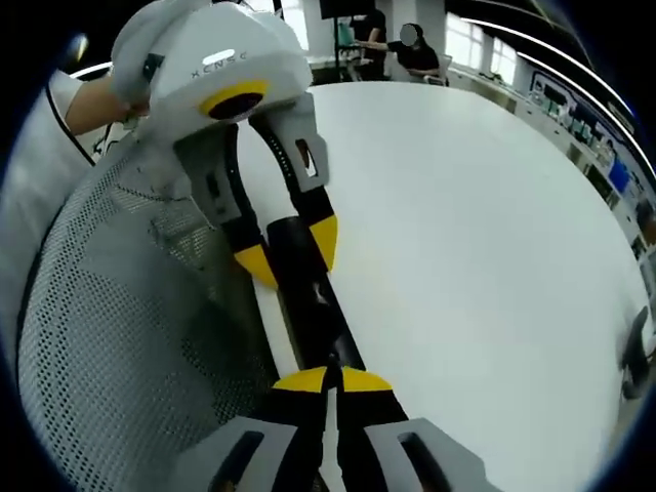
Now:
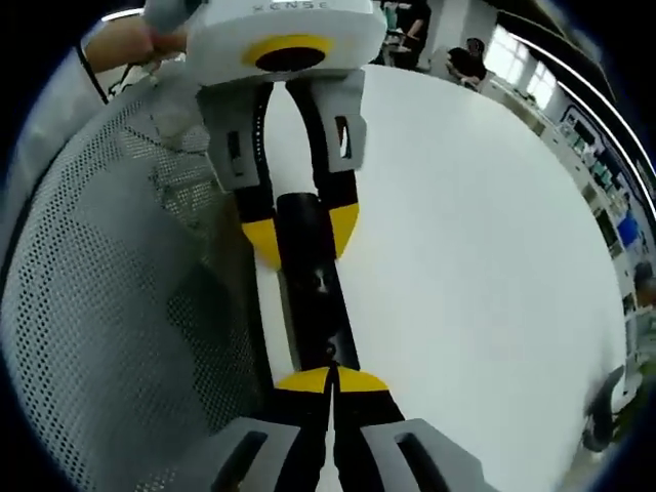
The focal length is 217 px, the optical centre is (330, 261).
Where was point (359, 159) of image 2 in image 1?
[326, 175]
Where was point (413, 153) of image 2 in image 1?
[390, 159]
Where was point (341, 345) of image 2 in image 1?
[344, 350]
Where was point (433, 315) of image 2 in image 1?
[433, 307]
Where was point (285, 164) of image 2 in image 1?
[271, 194]
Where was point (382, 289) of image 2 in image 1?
[378, 291]
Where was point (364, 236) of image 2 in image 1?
[353, 245]
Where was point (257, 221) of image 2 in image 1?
[247, 249]
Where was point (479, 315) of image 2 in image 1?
[482, 298]
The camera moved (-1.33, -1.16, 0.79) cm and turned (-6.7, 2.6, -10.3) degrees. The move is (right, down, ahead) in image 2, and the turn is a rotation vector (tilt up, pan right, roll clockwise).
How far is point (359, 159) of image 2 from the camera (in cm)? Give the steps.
Match in image 1: (326, 175)
Lens distortion: too large to triangulate
Depth ≈ 11.9 cm
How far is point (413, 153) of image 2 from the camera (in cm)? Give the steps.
Match in image 1: (390, 159)
Lens distortion: too large to triangulate
Depth ≈ 24.6 cm
